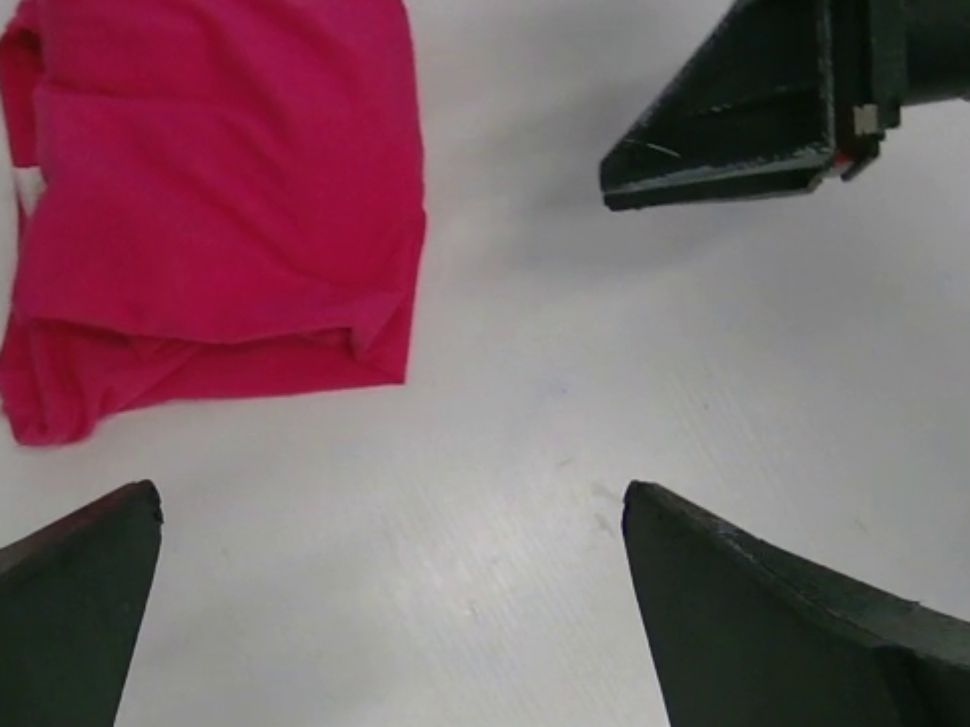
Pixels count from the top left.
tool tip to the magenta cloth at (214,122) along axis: 25.4 cm
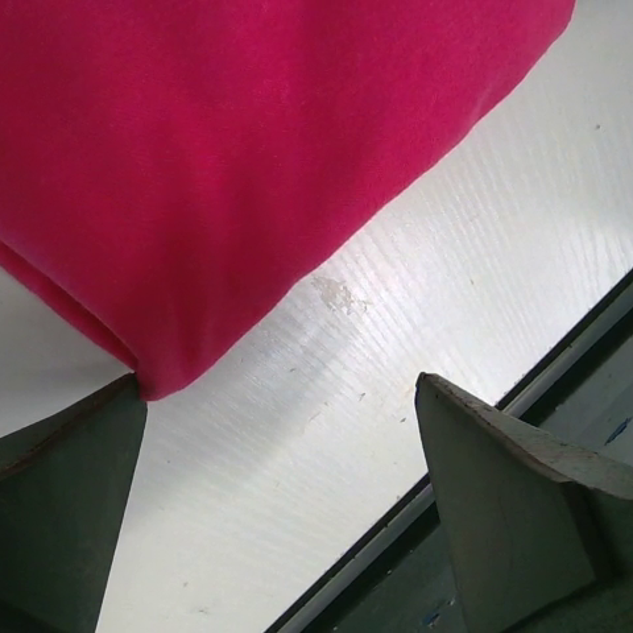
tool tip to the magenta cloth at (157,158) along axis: 2.0 cm
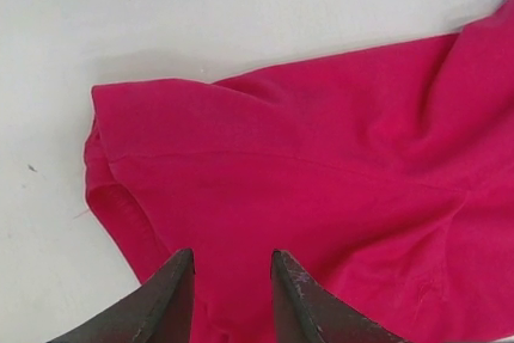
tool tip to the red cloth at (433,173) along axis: 10.5 cm
